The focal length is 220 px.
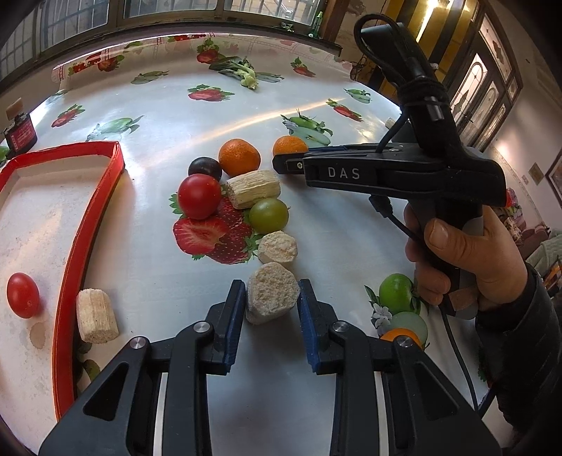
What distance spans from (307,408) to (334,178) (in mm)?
139

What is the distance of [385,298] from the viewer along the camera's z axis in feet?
0.499

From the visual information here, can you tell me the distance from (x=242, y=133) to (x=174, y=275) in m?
0.180

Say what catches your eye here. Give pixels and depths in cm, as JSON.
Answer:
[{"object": "pale spongy chunk", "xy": [272, 296], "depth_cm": 10.3}]

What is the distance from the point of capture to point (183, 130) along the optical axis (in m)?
0.217

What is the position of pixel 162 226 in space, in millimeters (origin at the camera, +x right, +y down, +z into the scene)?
(-79, -3, 146)

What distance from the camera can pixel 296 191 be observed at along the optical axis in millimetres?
196

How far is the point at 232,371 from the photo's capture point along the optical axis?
0.338 feet

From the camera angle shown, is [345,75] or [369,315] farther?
[345,75]

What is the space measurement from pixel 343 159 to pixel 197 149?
0.155 m

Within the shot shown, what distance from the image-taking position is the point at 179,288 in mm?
124

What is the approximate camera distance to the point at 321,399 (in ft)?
0.332

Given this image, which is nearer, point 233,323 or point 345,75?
point 233,323

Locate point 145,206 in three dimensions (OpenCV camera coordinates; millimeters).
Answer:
(-99, -19, 151)

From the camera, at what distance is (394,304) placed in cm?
15.0

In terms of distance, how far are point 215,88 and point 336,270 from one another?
34.7cm

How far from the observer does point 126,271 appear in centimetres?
12.0
